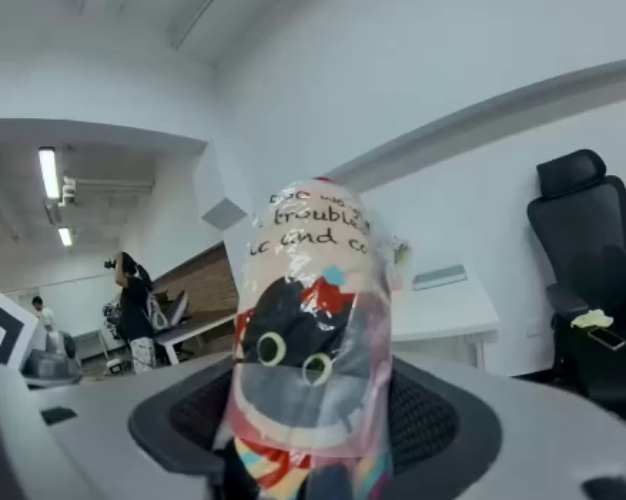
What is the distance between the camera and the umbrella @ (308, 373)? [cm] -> Roughly 6.2 cm.
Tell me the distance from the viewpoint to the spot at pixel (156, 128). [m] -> Roughly 1.154 m.
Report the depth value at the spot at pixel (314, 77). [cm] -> Roughly 109.4 cm.
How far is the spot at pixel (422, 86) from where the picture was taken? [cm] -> Roughly 80.4 cm.
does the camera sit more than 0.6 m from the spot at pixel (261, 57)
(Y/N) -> Y.
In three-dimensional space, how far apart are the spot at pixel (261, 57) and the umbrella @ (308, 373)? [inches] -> Roughly 78.2 in.
